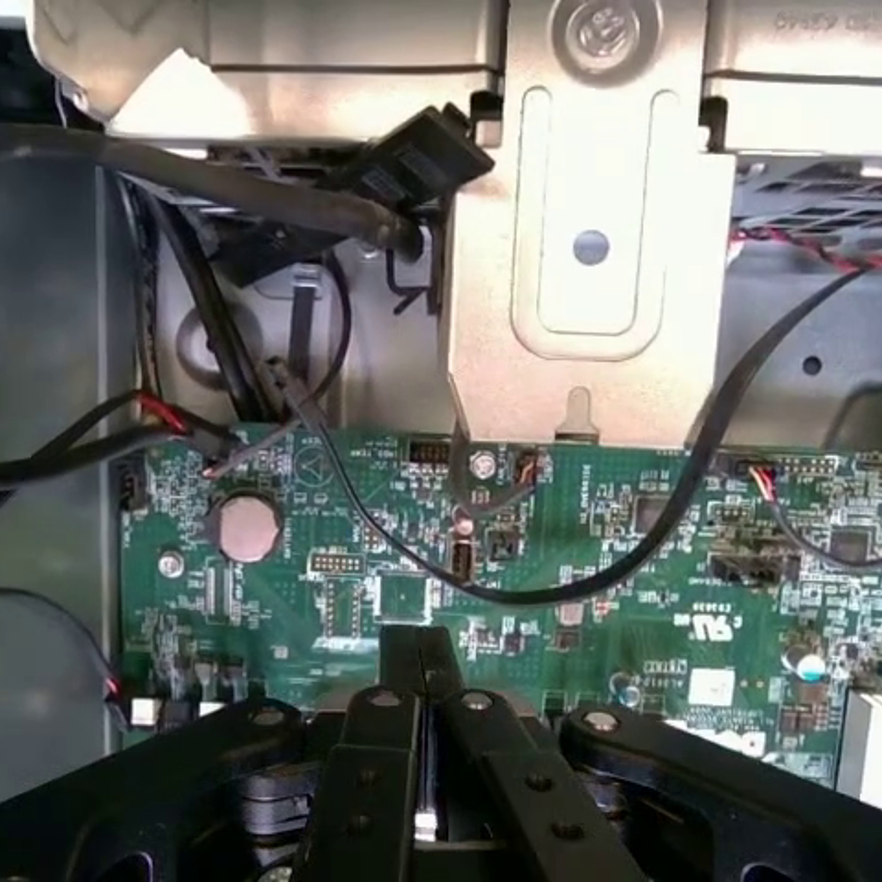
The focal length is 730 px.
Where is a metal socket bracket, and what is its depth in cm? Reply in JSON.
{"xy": [590, 243], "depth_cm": 12.8}
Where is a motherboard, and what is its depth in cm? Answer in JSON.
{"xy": [260, 588], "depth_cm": 22.8}
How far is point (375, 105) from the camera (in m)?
0.123
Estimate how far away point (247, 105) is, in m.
0.123
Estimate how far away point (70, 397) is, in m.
0.195
